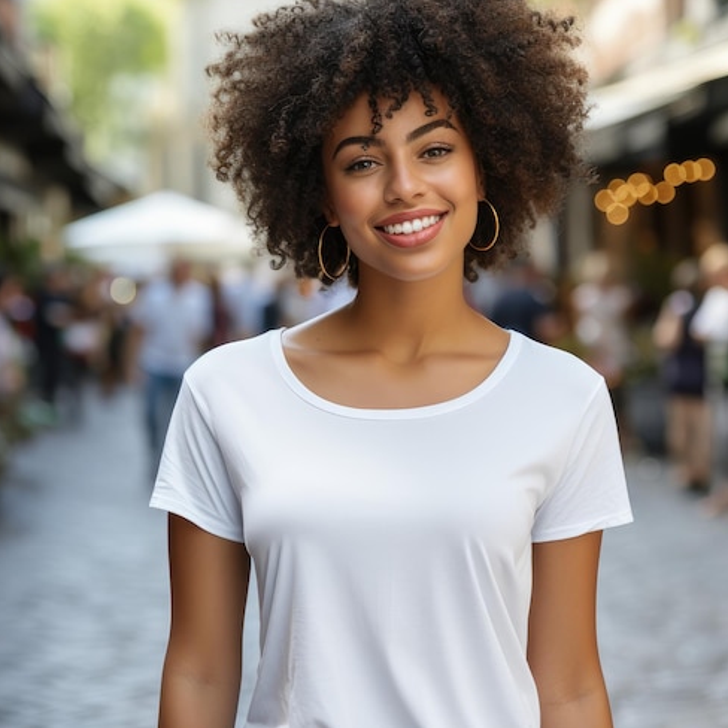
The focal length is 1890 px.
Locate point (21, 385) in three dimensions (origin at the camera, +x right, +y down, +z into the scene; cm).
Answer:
(-296, 19, 1632)

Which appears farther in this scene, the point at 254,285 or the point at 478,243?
the point at 254,285

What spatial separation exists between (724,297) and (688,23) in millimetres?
9433

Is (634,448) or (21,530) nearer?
(21,530)

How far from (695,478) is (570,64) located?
10.9 meters

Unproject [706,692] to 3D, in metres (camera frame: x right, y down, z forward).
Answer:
(1.21, 1.16, 6.66)

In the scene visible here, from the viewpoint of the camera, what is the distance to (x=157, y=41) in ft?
221

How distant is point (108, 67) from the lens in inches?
2654

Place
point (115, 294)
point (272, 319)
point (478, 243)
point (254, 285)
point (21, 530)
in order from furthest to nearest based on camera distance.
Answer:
point (115, 294) > point (254, 285) > point (272, 319) > point (21, 530) > point (478, 243)

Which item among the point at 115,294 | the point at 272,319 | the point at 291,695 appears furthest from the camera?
the point at 115,294

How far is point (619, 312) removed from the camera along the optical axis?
54.3ft

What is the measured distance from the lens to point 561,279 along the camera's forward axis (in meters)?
22.9

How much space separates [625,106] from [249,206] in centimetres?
1471

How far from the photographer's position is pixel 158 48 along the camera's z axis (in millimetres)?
67385

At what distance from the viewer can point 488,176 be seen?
8.35 feet

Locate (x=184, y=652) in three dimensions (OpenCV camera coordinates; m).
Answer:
(-0.22, 0.35, 2.30)

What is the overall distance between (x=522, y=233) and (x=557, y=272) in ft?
81.9

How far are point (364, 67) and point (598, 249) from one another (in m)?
26.1

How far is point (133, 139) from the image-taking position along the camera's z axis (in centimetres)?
7034

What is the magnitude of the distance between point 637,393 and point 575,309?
229cm

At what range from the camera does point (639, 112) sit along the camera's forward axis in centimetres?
1613

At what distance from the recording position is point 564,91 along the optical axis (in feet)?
8.42

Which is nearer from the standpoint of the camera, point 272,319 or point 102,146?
point 272,319
